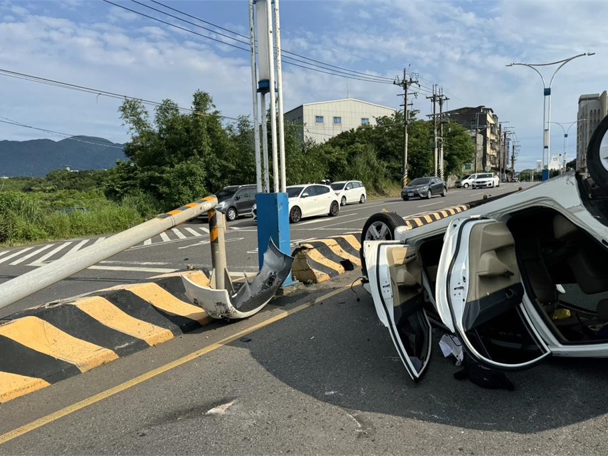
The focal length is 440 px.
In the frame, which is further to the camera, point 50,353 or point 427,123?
point 427,123

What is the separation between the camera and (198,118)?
28009 mm

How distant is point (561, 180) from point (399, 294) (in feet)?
4.55

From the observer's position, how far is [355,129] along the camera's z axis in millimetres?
53149

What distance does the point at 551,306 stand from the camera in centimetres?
358

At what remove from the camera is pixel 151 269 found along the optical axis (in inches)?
374

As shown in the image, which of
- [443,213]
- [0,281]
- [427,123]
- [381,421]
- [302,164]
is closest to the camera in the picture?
[381,421]

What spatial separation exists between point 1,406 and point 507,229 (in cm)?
403

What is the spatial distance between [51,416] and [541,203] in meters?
3.78

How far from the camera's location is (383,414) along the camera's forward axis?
9.56 feet

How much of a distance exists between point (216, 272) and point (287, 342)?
1.23 metres

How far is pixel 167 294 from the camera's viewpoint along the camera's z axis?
5.09 m

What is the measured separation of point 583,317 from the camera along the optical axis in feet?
12.3

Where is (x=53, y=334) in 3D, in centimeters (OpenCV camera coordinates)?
(-226, 96, 398)

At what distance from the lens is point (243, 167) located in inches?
1116

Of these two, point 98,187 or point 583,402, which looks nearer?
point 583,402

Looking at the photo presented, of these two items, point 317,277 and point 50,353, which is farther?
point 317,277

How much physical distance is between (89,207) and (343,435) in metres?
21.8

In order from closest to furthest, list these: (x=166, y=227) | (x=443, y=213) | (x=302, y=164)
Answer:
(x=166, y=227), (x=443, y=213), (x=302, y=164)

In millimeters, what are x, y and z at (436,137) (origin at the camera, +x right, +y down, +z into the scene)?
(14423, -9852, 47817)

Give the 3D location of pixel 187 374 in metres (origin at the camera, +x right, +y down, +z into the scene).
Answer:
(-0.99, 1.24, 3.73)

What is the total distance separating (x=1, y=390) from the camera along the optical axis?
11.3 ft

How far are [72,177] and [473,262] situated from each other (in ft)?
205
